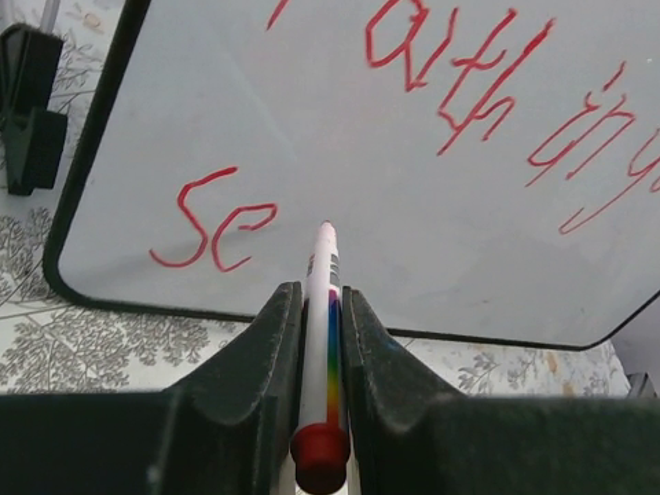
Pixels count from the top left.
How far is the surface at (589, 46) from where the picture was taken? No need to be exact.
approximately 8 in
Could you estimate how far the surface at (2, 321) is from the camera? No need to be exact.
approximately 8 in
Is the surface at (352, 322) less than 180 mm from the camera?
yes
